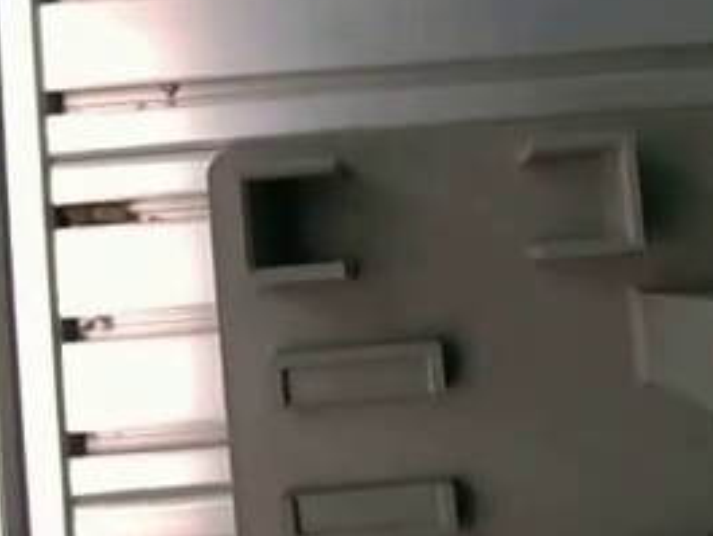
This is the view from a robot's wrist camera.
How far back from the lens is the spot at pixel (17, 152)?
I'd estimate 38.1 cm.

how far away is the spot at pixel (195, 55) from the camera in this shot
Maybe 37.8 cm.

Estimate the true distance between the grey holder plate located at (477, 278) and the spot at pixel (195, 55).
Around 12.6 cm, point to point.

In the actual world, the spot at pixel (162, 507) is how far from the spot at pixel (17, 152)?
Approximately 13.4 cm.

From this vantage point, how far off is the grey holder plate located at (477, 278)?
I'd say 36.5 cm.

Find the real distance, not the image one, between the spot at pixel (100, 526) and the spot at pixel (60, 313).
7.5 cm

Distance between the spot at pixel (111, 494) and the spot at pixel (447, 216) please
The distance is about 15.2 cm.

